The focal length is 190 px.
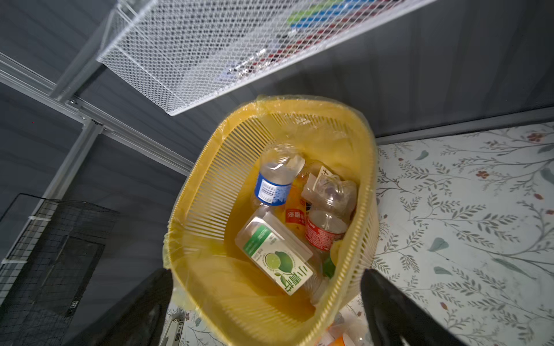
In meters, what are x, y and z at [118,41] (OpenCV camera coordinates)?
(-0.160, -0.128, 0.209)

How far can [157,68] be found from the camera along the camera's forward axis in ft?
0.770

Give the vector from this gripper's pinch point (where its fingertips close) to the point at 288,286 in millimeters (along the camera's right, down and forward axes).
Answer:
(30, 97, 165)

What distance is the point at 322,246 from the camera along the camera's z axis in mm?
280

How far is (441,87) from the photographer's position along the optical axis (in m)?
0.348

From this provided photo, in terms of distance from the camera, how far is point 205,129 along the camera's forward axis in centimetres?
58.6

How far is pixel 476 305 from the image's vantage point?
0.293 metres

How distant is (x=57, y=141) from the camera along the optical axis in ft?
1.696

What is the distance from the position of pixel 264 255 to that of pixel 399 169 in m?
0.345

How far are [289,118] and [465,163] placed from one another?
0.361 m

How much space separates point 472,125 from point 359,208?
418mm

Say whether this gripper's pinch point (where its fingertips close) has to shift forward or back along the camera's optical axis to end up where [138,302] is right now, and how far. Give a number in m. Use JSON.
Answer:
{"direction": "back", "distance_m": 0.023}

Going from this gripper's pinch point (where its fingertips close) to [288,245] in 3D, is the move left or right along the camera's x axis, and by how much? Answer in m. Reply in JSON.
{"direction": "right", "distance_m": 0.029}

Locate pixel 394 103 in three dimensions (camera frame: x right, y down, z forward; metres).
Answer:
(0.259, -0.126, 0.395)

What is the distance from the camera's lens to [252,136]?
0.337 metres

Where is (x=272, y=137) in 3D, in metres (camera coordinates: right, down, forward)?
(0.009, -0.051, 0.332)

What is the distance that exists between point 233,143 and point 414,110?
0.378 m

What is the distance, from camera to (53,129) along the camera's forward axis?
0.512 m

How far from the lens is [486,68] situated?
12.06 inches

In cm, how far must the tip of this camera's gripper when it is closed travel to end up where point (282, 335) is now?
12.0

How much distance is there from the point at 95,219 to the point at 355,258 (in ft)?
2.285

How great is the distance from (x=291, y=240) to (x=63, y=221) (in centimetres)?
60.5

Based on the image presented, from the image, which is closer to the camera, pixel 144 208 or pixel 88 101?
pixel 88 101

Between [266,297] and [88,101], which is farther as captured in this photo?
[88,101]

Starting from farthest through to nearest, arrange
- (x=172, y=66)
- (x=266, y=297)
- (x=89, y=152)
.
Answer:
1. (x=89, y=152)
2. (x=266, y=297)
3. (x=172, y=66)

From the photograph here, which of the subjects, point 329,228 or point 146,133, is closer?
point 329,228

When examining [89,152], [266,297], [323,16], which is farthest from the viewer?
[89,152]
